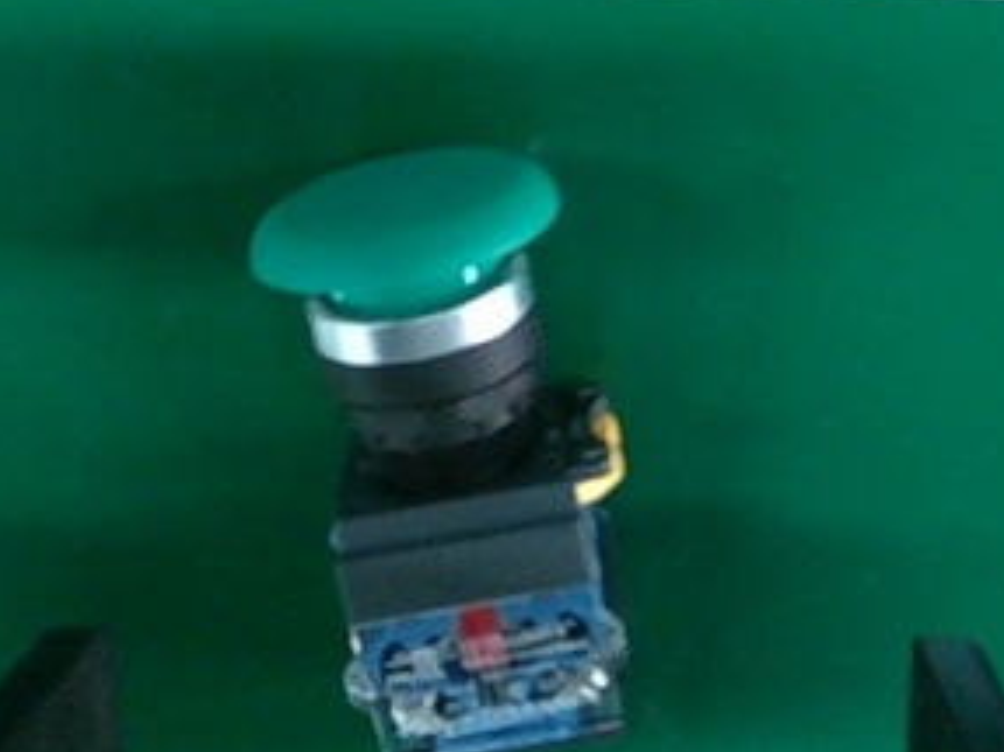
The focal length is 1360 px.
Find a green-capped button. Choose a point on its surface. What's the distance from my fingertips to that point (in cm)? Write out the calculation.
Where the fingertips would meet: pixel (525, 673), depth ≈ 16.4 cm
Green-capped button: pixel (390, 236), depth ≈ 17.3 cm
Forward = object depth − fingertip depth = 17.3 − 16.4 = 0.9 cm
Right of the fingertips ≈ -1.8 cm
Down from the fingertips ≈ -5.3 cm
Total distance = √(forward² + right² + down²) = √(0.9² + (-1.8)² + (-5.3)²) = 5.7 cm
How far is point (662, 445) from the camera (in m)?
0.196
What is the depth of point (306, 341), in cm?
19.0
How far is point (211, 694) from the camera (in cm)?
20.1
